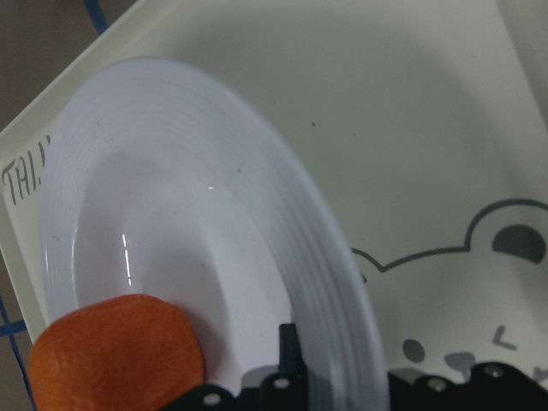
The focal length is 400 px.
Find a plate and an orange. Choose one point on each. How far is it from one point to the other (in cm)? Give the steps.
Plate: pixel (177, 200), depth ≈ 18.0 cm
Orange: pixel (124, 353), depth ≈ 16.4 cm
Offset in the image plane ≈ 6.6 cm
Depth offset = 18.0 - 16.4 = 1.6 cm
Distance = √(offset in the image plane² + depth offset²) = √(6.6² + 1.6²) = 6.8 cm
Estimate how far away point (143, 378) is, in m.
0.16
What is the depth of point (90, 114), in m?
0.17
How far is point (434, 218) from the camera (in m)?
0.16
